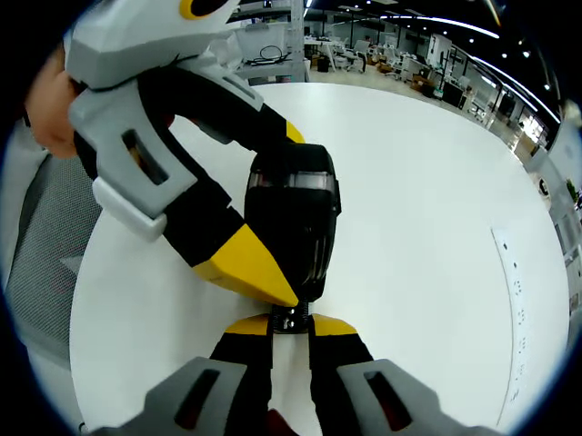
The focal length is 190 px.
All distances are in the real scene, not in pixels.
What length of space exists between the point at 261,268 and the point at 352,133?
0.249 metres

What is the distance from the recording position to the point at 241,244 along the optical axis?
0.066 m

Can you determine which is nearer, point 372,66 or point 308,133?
point 308,133

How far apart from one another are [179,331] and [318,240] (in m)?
0.132

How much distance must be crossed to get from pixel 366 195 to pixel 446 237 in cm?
9.9

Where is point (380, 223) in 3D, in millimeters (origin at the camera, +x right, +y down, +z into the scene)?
(79, 0, 164)

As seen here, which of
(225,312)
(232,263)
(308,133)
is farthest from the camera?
(308,133)

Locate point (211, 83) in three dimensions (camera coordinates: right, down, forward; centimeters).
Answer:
(-4.6, -7.9, 7.9)

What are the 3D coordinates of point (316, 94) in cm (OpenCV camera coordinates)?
(4.8, -27.6, 34.2)

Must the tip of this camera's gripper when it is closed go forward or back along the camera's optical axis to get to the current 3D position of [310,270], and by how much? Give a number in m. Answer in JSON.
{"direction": "back", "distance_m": 0.038}

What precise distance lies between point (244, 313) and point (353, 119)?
1.022 ft

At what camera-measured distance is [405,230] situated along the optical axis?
0.159m

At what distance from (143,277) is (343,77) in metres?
3.959

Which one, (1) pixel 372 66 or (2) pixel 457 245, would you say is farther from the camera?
(1) pixel 372 66

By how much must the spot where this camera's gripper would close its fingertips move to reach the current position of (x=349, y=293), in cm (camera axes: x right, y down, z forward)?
(3.7, -1.0, 0.6)

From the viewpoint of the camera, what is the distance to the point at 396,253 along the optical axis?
14.7cm

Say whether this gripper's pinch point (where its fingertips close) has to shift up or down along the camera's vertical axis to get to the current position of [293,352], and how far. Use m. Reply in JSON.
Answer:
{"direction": "down", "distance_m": 0.026}

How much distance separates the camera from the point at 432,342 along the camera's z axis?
10.2 centimetres

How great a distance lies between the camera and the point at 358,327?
11.8 cm

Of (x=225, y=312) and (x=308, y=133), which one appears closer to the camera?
(x=225, y=312)

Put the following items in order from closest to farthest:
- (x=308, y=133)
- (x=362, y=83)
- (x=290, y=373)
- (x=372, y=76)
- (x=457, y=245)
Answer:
(x=290, y=373), (x=457, y=245), (x=308, y=133), (x=362, y=83), (x=372, y=76)

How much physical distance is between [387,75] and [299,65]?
4.355 metres

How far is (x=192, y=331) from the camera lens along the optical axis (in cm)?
11.6

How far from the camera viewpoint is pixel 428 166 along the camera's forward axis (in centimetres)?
21.2

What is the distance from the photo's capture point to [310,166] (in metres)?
0.084

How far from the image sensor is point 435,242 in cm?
15.0

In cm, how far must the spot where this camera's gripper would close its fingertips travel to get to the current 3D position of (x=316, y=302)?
1.4
